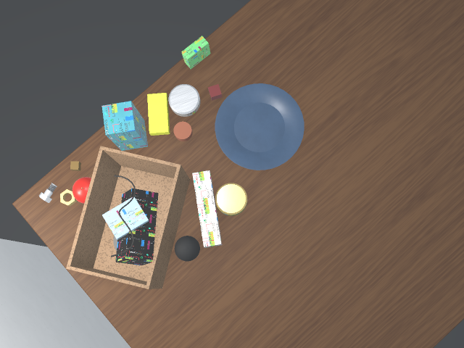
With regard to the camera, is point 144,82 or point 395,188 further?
point 144,82

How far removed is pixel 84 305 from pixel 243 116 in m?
0.919

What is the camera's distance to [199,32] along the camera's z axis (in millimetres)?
2817

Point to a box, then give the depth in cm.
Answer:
[128, 215], 158.8 cm

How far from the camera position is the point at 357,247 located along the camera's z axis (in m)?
1.701

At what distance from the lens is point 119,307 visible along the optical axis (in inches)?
66.81

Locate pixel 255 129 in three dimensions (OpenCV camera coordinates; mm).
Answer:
(64, -122, 1761)

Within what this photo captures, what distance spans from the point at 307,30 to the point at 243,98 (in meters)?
0.268

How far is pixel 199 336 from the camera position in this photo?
1.677 meters

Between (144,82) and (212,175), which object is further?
(144,82)

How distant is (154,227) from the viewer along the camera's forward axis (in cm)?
163.4

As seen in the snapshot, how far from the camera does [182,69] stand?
70.90 inches

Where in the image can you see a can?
(231, 199)

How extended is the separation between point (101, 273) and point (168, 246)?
20.1cm

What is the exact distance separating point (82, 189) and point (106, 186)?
78 mm

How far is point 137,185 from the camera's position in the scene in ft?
5.733

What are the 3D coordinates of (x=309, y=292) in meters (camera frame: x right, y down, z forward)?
(0.204, 0.310, 1.686)

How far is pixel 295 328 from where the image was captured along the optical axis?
1672 millimetres

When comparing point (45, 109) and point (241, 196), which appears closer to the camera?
point (241, 196)
